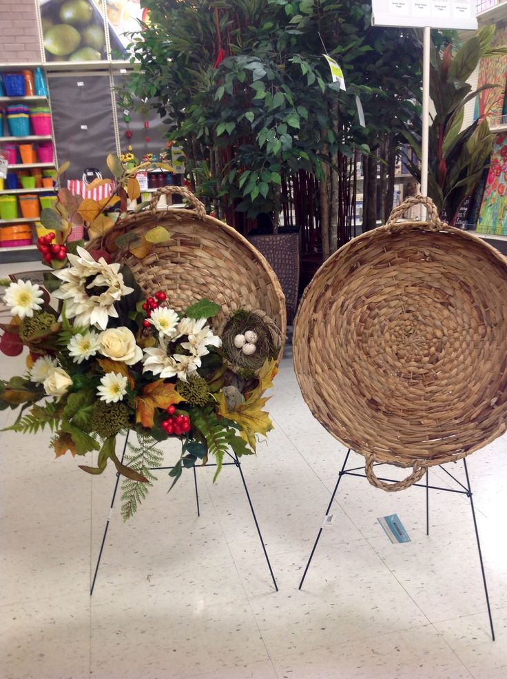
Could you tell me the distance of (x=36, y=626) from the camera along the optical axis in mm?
1442

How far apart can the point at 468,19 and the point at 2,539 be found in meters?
2.37

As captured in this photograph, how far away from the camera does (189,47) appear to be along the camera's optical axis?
3088 mm

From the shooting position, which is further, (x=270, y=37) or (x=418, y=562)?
(x=270, y=37)

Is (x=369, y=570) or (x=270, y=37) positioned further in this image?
(x=270, y=37)

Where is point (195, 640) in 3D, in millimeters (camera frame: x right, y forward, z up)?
(-126, 1374, -659)

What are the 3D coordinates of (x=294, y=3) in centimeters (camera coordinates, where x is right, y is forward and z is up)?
(18, 268, 144)

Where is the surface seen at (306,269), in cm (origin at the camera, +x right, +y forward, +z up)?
(30, 361, 40)

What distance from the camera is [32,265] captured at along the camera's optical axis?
22.4 feet

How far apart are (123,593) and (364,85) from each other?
2296 millimetres

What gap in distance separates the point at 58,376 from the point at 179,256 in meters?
0.42

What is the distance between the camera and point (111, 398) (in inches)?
48.8

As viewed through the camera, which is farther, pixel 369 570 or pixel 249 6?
pixel 249 6

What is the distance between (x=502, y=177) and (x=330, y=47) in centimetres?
145

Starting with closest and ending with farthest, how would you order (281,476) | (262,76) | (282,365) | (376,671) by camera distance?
(376,671)
(281,476)
(262,76)
(282,365)

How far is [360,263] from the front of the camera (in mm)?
1453

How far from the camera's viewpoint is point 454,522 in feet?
5.91

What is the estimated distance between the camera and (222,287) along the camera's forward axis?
1.50 m

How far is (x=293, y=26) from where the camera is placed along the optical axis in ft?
9.12

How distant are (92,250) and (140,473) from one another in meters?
0.49

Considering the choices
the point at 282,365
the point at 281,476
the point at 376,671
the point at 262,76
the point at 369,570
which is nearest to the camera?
the point at 376,671

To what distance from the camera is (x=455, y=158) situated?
10.2 feet

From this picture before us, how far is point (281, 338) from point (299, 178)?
7.41ft
